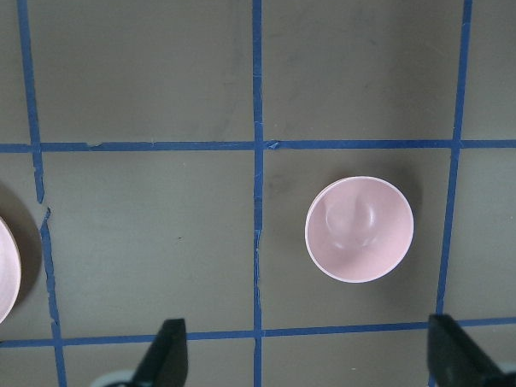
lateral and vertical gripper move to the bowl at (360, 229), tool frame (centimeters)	right by 8.7; down by 3.0
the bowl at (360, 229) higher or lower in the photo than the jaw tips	higher
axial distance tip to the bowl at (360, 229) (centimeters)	31.3
